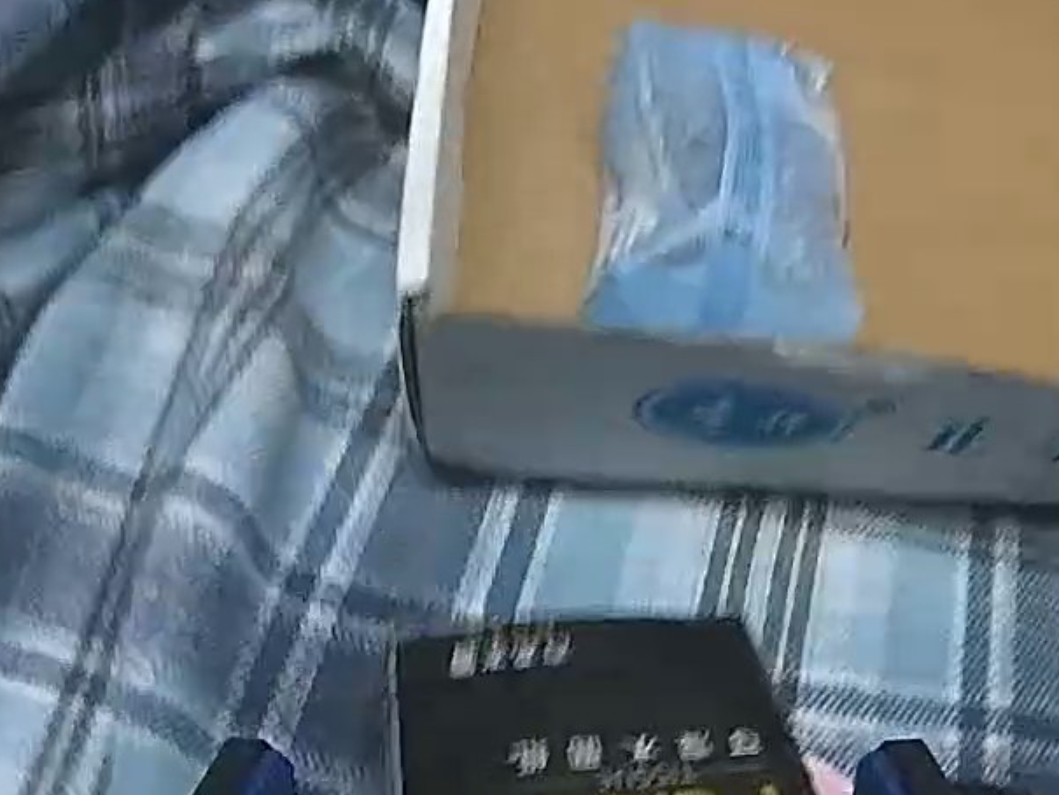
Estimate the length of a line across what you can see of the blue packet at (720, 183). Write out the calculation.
Real size ≈ 4.1 cm
Endpoints: (604, 172), (845, 196)
Size in pixels = √((845 − 604)² + (196 − 172)²) = 242 px
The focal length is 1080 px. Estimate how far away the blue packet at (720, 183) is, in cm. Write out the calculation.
Depth = focal length × real size ÷ size in pixels = 1080 × 4.1 ÷ 242 = 18.3 cm
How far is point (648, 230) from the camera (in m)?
0.163
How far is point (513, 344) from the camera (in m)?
0.138
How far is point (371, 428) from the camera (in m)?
0.173
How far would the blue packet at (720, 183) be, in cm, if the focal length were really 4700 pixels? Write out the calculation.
Depth = focal length × real size ÷ size in pixels = 4700 × 4.1 ÷ 242 = 79.6 cm
